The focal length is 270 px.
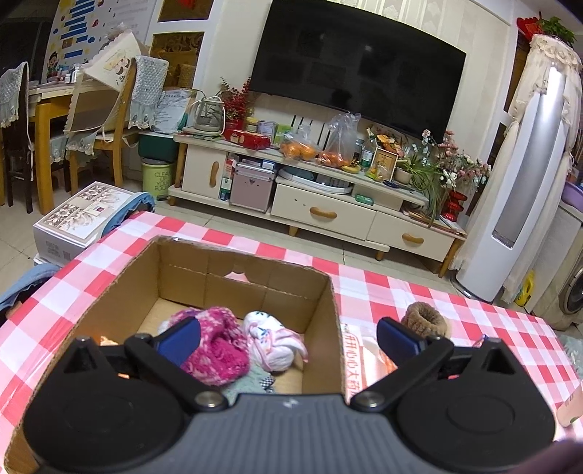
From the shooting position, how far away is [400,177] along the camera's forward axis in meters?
1.326

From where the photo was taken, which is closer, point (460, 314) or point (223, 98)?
point (460, 314)

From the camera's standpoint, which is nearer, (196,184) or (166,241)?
(166,241)

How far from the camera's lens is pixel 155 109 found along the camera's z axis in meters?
1.264

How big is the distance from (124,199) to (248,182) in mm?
807

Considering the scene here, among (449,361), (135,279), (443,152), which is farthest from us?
(443,152)

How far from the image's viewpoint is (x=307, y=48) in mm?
1125

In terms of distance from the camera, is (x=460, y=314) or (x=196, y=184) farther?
(x=196, y=184)

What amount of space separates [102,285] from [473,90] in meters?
1.871

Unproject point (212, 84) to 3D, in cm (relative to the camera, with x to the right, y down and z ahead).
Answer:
(-45.1, -99.4, 130.6)

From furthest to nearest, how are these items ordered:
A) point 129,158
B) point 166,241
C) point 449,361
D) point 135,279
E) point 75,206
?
point 129,158, point 75,206, point 166,241, point 135,279, point 449,361

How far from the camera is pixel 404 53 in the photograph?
1059 millimetres

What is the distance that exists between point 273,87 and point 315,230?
809mm

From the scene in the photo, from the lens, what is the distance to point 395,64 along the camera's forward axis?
1.106 m

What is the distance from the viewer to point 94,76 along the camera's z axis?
795mm

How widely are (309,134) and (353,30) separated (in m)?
0.679

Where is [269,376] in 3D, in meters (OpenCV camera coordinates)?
(-0.019, 0.111, 0.235)

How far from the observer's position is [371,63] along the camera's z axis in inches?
44.34

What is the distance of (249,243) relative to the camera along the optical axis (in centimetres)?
49.0

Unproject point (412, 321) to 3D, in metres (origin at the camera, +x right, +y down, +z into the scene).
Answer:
(0.171, 0.091, 0.348)

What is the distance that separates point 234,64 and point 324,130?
0.654 m

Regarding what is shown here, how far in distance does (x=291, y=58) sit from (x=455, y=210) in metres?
1.284

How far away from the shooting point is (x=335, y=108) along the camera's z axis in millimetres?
1286
